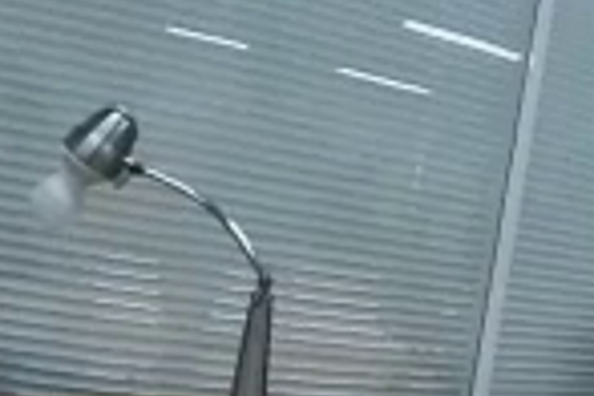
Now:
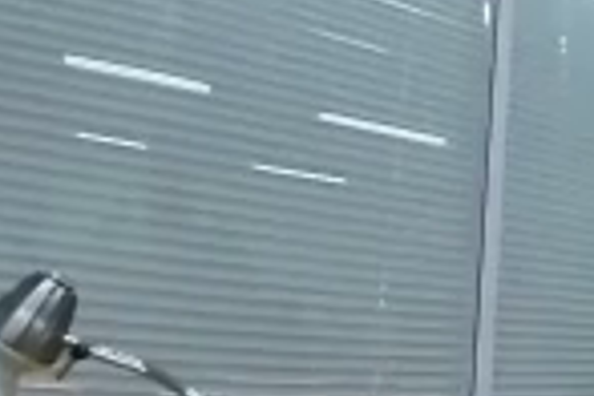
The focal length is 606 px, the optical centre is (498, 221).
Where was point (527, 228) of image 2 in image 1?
[565, 132]
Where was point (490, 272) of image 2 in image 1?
[526, 169]
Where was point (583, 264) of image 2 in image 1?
out of view
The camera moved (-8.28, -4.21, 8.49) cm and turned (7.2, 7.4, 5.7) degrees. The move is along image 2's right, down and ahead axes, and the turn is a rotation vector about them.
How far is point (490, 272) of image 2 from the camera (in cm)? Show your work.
Same point in image 1: (526, 169)
Lens distortion: small
Without the rotation = (526, 169) rotated by (-7.2, -7.4, -5.7) degrees = (446, 247)
Disparity in x = 446 − 490 = -44 px
Pixels from centre = 446 − 498 = -52 px
Depth = (focal length × move right − pixels from centre × move ahead) ÷ disparity = (606 × (-8.28) − (-52) × 8.49) ÷ (-44) = (-5017.68 − (-441.48)) ÷ (-44) = -4576.2 ÷ (-44) = 104.0 cm
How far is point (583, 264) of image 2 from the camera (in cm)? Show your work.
Same point in image 1: out of view, so can't triangulate
Estimated depth ≈ 116.6 cm
